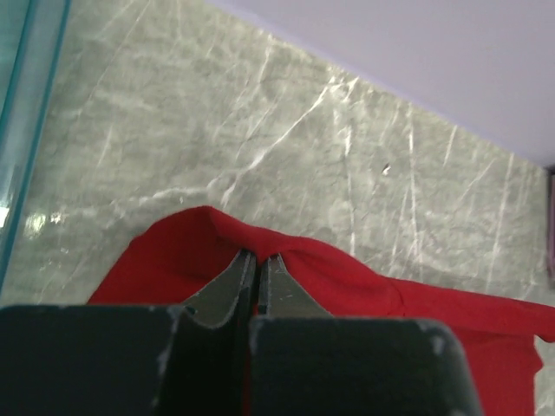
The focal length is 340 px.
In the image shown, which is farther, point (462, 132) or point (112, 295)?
point (462, 132)

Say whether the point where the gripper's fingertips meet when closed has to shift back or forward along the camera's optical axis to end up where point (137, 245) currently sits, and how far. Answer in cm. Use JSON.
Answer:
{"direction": "forward", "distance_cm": 8.6}

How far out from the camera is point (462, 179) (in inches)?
17.64

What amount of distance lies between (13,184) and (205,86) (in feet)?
0.549

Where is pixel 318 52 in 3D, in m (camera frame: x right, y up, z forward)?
(0.042, 0.154, 0.330)

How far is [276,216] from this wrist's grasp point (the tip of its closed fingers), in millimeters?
151

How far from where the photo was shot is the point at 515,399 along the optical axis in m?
0.481

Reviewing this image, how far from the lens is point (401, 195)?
384 mm

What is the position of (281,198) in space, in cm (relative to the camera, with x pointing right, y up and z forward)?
(0.5, 1.1, 30.3)

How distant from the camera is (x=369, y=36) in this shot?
305 millimetres

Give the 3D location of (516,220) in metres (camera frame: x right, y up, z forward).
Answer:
(0.370, -0.016, 0.517)

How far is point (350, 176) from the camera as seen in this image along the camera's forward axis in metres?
0.347

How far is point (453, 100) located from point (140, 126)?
346mm

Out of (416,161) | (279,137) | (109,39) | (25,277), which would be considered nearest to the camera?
(25,277)

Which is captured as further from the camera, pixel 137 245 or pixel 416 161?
pixel 416 161

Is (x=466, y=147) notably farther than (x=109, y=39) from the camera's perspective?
Yes

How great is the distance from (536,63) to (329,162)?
0.213 metres

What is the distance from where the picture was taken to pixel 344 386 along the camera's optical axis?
1.16 inches

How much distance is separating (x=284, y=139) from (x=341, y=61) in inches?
4.33

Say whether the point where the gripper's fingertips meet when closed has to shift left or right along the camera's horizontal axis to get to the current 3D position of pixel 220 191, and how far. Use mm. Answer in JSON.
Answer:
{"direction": "left", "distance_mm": 39}

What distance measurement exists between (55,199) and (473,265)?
1.569 feet

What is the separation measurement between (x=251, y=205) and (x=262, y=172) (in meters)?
0.032

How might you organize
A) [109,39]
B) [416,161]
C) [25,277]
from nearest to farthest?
1. [25,277]
2. [109,39]
3. [416,161]

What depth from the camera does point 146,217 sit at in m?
0.244

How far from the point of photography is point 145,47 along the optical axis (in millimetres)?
249

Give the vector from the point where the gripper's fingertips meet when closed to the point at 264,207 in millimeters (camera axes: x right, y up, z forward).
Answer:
(-5, 20, 144)

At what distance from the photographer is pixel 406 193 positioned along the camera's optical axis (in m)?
0.389
